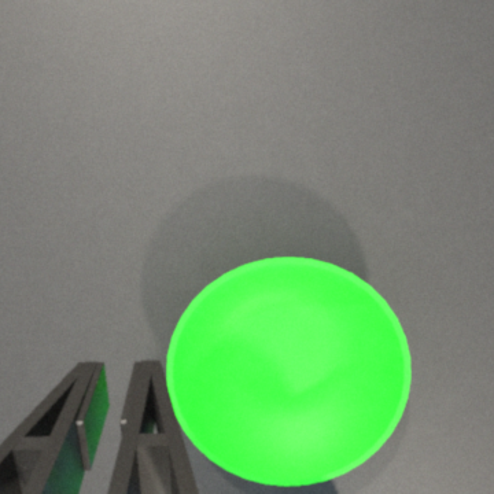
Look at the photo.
<question>Is the arm lined up on the spot at <10, 268>, give or take 5 centimeters?</question>
<answer>nope</answer>
<question>Quick one: fingertip distance to the bowl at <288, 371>? I need it in cm.</question>
<answer>16.9 centimeters</answer>
<question>How far forward, along the gripper's axis, is the spot at <356, 475> from the tips of the jaws? I need it in cm.</question>
<answer>11.1 centimeters</answer>
<question>Tell me the sideways distance I'd have to cover to line up with the spot at <356, 475>. I need it in cm.</question>
<answer>right: 11.5 centimeters</answer>
<question>Depth reading at the spot at <201, 281>? I need it in cm.</question>
<answer>26.9 centimeters</answer>
<question>Relative to the claw's center line in the wrist camera, how far up or down is the spot at <356, 475>? I need it in cm.</question>
<answer>down: 15.9 centimeters</answer>
